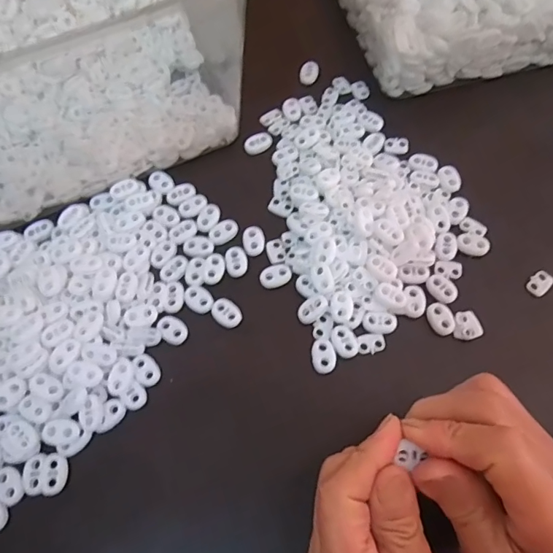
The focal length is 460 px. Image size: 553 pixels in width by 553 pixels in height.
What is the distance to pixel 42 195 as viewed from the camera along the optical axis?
1.170ft

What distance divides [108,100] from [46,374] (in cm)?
23.1

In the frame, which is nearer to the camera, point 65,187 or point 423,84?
point 65,187

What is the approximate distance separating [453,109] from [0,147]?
0.380 meters

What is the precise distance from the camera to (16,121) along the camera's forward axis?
378 millimetres

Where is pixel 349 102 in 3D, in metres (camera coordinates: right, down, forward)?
(0.064, -0.153, 0.405)

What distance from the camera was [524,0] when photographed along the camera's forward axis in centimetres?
37.3

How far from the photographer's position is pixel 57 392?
295 mm

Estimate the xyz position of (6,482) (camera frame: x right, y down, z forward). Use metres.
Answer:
(-0.164, 0.125, 0.280)

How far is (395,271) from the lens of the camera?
326 mm

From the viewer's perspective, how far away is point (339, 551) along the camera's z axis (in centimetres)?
19.1

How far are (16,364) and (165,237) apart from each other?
0.130 metres

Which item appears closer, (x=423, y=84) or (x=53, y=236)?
(x=53, y=236)

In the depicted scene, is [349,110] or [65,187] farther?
[349,110]

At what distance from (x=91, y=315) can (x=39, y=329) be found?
1.29 inches

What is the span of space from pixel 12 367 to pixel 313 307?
7.77 inches

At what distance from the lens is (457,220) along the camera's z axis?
0.346 m

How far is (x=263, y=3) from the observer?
1.866ft

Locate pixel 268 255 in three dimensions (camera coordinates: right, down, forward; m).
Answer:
(-0.006, -0.015, 0.344)

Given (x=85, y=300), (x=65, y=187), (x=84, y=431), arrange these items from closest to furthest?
(x=84, y=431), (x=85, y=300), (x=65, y=187)

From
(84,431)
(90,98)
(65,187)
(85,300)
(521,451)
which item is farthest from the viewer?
(90,98)

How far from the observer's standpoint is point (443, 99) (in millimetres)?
401

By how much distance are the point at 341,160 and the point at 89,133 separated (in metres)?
0.201
